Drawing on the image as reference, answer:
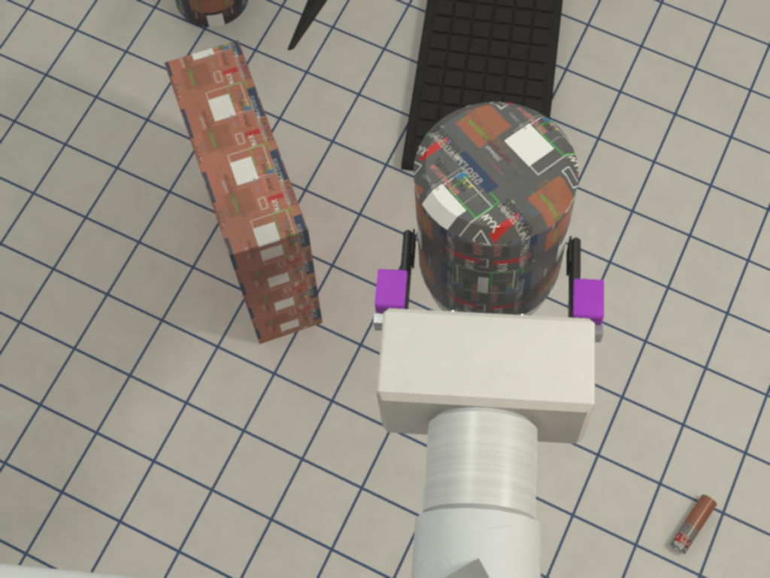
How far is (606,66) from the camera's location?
41.42 inches

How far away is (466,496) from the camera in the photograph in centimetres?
49.8

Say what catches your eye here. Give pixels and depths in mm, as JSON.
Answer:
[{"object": "battery", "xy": [693, 524], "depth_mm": 888}, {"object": "jar", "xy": [493, 208], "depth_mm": 520}]

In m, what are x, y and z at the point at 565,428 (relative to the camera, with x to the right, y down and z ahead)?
(0.088, 0.068, 0.536)

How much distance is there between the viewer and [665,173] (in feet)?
3.32

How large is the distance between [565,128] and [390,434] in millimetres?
334

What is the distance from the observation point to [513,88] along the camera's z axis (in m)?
1.02

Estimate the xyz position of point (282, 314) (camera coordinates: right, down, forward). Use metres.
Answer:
(-0.085, 0.021, 0.907)

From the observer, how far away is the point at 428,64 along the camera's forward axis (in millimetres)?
1033

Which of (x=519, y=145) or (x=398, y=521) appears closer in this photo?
(x=519, y=145)

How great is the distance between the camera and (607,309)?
0.97 metres

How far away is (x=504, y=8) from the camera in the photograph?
1054 mm

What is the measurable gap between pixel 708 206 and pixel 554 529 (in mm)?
329

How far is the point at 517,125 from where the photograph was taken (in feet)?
1.77

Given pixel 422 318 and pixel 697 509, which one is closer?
pixel 422 318

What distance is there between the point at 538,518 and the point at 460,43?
0.45 m

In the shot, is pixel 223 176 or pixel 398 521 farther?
pixel 398 521

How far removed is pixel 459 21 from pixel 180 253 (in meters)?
0.34
